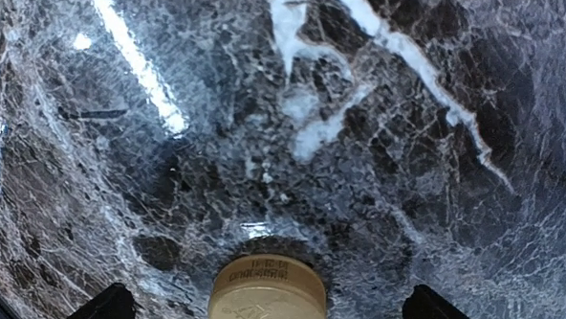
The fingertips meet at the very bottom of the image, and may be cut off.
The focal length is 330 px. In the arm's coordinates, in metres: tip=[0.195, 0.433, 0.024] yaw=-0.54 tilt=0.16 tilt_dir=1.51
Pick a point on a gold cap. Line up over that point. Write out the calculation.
Gold cap: at (266, 307)
Where the gripper would land: (270, 308)
Gap right in the picture: about -0.001 m
Gap up in the picture: about 0.000 m
Picture right, in the arm's axes = (cos(yaw), sin(yaw)) = (cos(-0.54), sin(-0.54)) = (0.858, -0.514)
Picture up, in the arm's axes = (-sin(yaw), cos(yaw)) = (0.514, 0.858)
Move = gap right * picture right + gap up * picture up = -0.001 * (0.858, -0.514) + 0.000 * (0.514, 0.858) = (-0.001, 0.001) m
New position = tip + move = (0.195, 0.433) + (-0.001, 0.001) = (0.194, 0.434) m
Length of the move = sqrt((-0.001)^2 + 0.001^2) = 0.001 m
Already lined up (within 0.02 m)? 0.001 < 0.02, so yes
